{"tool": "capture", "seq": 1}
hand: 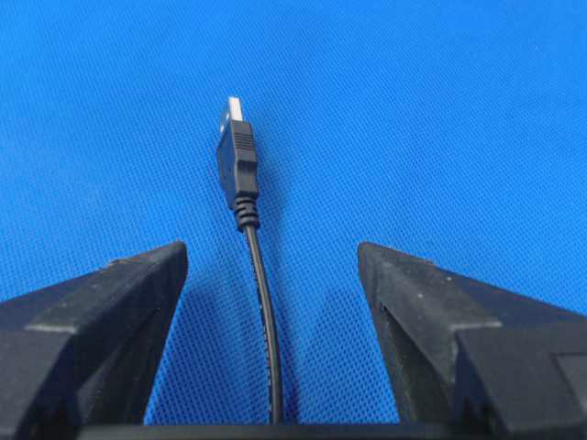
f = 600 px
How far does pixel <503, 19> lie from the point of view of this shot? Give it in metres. ~0.254 meters
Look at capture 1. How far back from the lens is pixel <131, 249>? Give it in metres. ~0.183 meters
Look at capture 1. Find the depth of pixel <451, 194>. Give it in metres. ~0.203 meters
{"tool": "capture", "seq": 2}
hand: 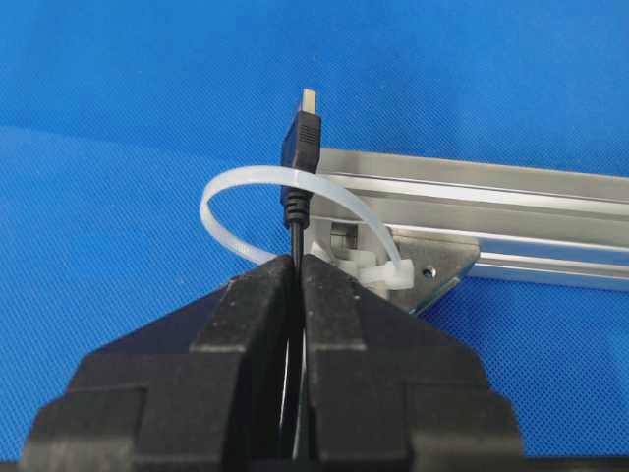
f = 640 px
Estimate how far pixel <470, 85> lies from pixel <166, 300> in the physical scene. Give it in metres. ~0.159 meters
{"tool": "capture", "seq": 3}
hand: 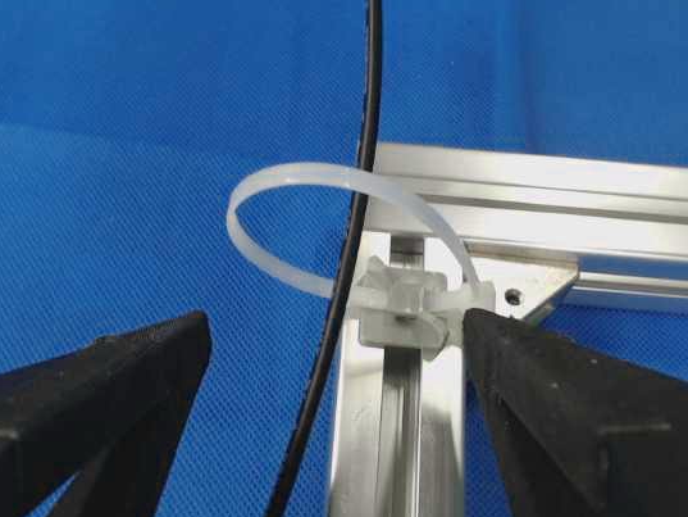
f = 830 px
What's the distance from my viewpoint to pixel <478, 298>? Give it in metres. ~0.184 meters
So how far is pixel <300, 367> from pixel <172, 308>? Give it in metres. ~0.039 meters
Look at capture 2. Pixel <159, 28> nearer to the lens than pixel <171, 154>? no
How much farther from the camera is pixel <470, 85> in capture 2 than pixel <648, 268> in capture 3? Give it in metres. 0.066 meters
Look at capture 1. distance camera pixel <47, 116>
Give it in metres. ~0.209 meters
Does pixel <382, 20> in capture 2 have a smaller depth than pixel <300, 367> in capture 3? no
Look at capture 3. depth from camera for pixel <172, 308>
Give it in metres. ~0.225 meters
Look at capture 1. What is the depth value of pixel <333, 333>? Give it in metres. ~0.173 meters
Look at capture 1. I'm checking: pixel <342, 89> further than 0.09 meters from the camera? yes
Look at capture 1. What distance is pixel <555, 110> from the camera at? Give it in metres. ~0.227 meters
